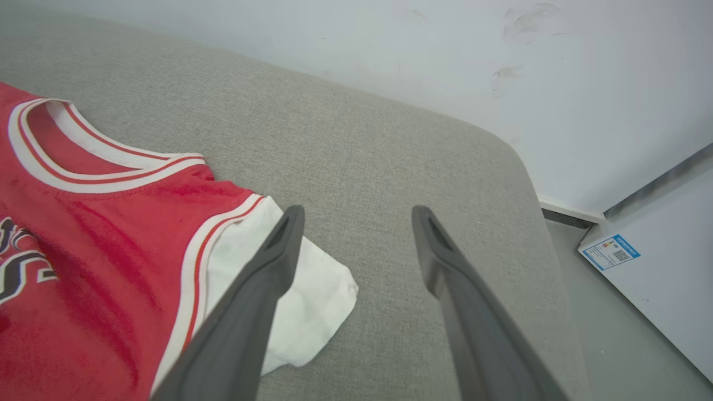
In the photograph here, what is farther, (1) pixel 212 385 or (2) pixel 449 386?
(2) pixel 449 386

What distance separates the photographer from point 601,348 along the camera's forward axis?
0.625 m

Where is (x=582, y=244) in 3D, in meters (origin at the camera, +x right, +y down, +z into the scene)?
(0.660, 0.137, 0.767)

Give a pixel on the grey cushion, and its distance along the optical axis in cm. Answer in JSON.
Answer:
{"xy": [390, 156], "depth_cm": 32.4}

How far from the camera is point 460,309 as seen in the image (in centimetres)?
7.0

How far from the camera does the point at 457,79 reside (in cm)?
55.3

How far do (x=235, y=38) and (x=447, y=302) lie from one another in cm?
66.1

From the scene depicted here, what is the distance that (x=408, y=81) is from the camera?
0.572m

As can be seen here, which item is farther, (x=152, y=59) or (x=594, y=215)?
(x=594, y=215)

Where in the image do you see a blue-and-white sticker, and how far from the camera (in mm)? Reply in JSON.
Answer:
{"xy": [610, 252], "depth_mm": 707}

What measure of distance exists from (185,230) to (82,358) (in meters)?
0.095

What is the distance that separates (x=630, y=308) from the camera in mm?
708

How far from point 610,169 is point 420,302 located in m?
0.738

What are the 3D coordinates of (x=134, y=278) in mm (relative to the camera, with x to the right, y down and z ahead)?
(-150, 55, 180)

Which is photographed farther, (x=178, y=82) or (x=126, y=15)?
(x=126, y=15)

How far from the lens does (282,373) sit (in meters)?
0.180

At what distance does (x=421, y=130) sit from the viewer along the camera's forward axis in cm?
37.8

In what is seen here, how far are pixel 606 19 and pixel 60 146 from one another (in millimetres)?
756

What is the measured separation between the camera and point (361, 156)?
12.26 inches
